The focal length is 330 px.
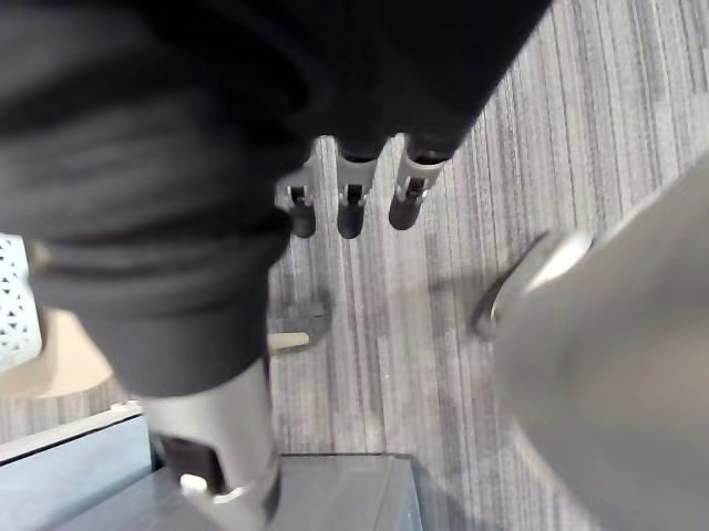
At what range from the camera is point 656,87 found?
1.667 ft

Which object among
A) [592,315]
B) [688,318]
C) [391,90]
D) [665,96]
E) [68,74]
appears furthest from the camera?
[665,96]

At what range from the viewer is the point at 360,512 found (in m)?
0.460

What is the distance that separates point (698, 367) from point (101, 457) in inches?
31.06

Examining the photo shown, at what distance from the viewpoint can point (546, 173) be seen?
545 mm

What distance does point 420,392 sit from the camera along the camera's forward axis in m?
0.583

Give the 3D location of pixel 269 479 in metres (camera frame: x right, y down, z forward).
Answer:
(-0.016, 0.043, 0.072)

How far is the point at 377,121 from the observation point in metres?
0.068

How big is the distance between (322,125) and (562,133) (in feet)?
2.075

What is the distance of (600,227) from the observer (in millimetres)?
521

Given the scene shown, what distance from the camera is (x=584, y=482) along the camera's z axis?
152mm

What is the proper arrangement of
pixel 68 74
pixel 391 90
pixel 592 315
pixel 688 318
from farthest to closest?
pixel 592 315
pixel 688 318
pixel 391 90
pixel 68 74

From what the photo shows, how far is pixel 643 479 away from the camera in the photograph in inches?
4.84

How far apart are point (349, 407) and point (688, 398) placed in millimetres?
555

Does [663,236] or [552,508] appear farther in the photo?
[552,508]

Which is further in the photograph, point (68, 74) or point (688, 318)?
point (688, 318)

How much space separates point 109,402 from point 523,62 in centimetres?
107.7

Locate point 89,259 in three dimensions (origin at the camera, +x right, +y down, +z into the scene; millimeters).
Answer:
(-34, -3, 44)

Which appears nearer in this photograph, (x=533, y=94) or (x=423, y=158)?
(x=423, y=158)

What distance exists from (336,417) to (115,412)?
466 mm

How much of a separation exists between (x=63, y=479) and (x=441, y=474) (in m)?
0.615

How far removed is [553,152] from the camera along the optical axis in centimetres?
54.3

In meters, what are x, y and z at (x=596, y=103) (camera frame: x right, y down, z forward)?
(0.403, -0.282, 0.530)
